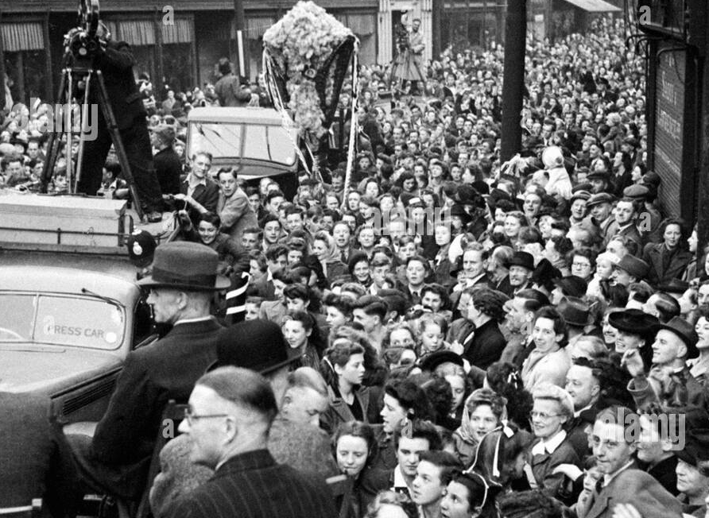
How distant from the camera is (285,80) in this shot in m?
22.1

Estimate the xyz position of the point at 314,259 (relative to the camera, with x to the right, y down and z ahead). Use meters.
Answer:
(-0.35, 0.00, 12.02)

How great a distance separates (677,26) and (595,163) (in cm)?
287

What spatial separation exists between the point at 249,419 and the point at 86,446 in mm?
2396

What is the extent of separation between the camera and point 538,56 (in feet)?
133

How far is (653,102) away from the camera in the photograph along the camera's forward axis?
2020cm

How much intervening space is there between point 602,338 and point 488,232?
4.28 metres

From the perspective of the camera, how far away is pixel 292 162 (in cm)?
1961

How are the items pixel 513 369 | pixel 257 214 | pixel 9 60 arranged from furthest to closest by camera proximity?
pixel 9 60
pixel 257 214
pixel 513 369

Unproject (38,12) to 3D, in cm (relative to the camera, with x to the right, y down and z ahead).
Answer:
(-639, -499, 2779)

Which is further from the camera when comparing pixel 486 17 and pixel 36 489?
pixel 486 17

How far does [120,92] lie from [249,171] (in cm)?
825

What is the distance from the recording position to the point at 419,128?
24443 millimetres

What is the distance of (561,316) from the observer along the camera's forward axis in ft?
27.9

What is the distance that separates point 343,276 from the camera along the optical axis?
11653 mm

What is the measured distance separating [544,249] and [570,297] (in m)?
2.49

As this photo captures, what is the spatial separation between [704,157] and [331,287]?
4.51m

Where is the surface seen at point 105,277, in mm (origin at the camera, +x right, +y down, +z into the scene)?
(-1655, 124, 9111)

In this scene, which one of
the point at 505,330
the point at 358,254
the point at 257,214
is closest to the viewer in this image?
the point at 505,330

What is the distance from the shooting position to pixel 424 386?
24.0 feet

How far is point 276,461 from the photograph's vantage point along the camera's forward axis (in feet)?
15.7

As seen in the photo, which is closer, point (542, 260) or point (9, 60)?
point (542, 260)

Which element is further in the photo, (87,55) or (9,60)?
(9,60)
